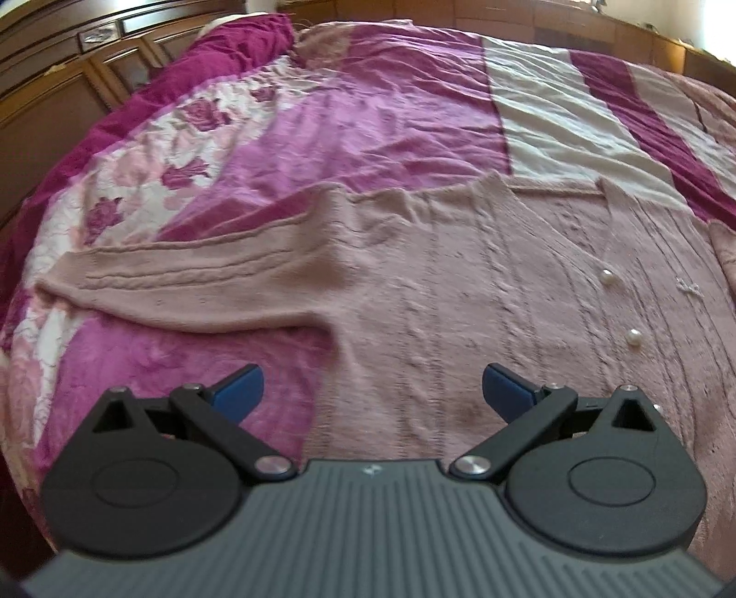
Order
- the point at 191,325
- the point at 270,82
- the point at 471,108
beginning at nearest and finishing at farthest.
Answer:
the point at 191,325 → the point at 471,108 → the point at 270,82

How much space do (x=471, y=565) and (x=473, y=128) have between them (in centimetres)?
57.2

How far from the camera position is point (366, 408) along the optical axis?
206 mm

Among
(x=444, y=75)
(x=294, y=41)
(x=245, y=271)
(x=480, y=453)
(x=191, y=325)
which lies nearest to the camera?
(x=480, y=453)

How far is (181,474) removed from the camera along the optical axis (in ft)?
0.165

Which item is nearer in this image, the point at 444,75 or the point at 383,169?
the point at 383,169

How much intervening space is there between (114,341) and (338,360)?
22.9cm

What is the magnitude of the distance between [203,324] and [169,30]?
138.0 cm

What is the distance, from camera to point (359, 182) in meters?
0.399

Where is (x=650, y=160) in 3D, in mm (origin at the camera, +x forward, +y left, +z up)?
(390, -448, 199)

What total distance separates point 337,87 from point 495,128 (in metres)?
0.437

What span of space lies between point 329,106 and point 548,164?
1.465 ft

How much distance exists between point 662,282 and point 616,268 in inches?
2.34

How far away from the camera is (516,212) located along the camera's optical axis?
0.342 m

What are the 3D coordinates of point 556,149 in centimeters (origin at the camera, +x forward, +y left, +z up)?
(43.6, -27.8, 20.2)

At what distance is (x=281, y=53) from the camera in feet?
3.230

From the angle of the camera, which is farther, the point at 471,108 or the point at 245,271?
the point at 471,108

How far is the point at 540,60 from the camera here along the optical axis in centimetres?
74.8

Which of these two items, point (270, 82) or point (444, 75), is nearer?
point (444, 75)

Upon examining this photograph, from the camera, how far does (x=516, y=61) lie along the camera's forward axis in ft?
2.435

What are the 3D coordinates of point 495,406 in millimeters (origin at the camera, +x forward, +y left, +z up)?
(123, -48, -48)

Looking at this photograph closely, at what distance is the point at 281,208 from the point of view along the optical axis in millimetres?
366

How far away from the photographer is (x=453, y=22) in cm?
169.8
